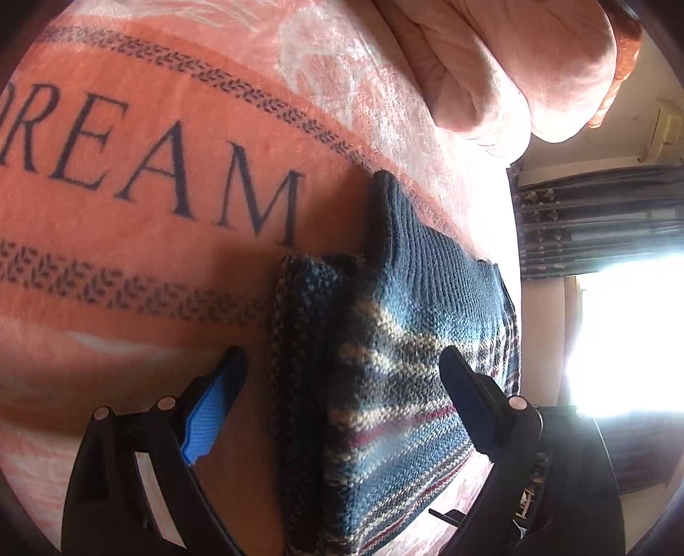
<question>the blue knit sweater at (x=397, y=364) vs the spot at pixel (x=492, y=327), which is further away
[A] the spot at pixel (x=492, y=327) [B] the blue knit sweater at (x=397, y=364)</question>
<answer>A</answer>
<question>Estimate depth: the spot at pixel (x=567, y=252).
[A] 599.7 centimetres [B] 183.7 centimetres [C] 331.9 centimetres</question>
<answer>B</answer>
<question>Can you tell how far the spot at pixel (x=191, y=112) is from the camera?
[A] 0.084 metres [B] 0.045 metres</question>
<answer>A</answer>
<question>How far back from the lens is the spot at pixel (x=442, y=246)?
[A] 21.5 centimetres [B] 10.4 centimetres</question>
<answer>A</answer>
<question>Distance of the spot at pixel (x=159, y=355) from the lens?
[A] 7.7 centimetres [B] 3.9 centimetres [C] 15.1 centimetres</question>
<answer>A</answer>
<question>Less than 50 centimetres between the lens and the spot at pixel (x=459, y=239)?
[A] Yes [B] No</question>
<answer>A</answer>
